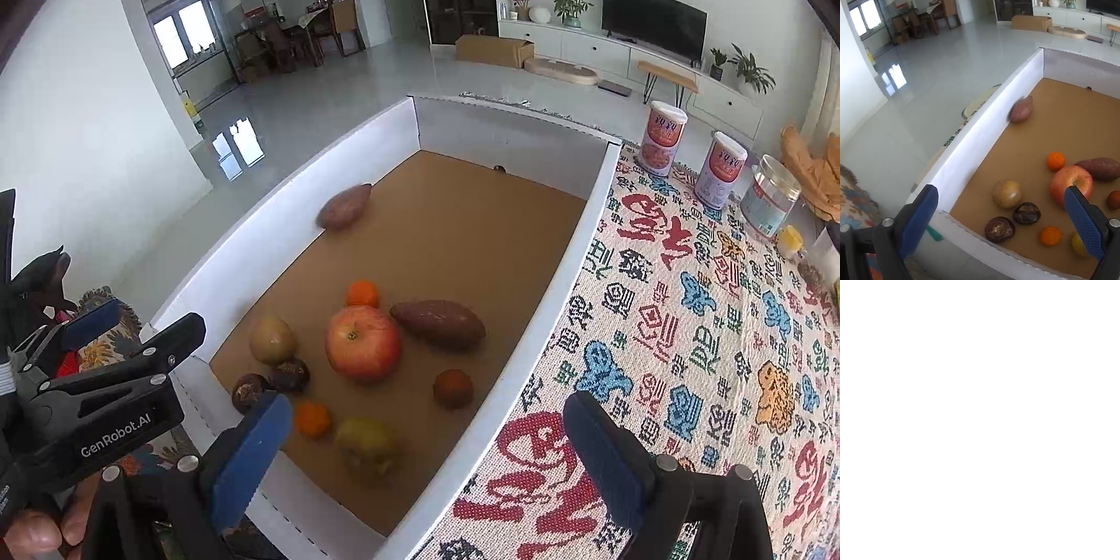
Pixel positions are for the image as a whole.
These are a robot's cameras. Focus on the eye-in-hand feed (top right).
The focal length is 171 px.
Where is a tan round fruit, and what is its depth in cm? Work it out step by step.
Pixel: (1006, 193)
Edges: (992, 198), (1020, 191)
Apparent size = sqrt((1020 - 992)**2 + (198 - 191)**2) = 29 px
Actual size ~ 4.3 cm
Distance = focal length * actual size / apparent size = 171 * 4.3 / 29 = 25.4 cm
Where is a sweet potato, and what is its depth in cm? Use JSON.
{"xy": [1098, 169], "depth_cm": 24.4}
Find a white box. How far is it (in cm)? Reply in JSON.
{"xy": [974, 139], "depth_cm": 26.5}
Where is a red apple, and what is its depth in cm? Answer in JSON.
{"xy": [1062, 180], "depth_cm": 22.6}
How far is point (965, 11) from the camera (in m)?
3.19
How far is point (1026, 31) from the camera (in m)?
2.34
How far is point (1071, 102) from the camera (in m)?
0.40
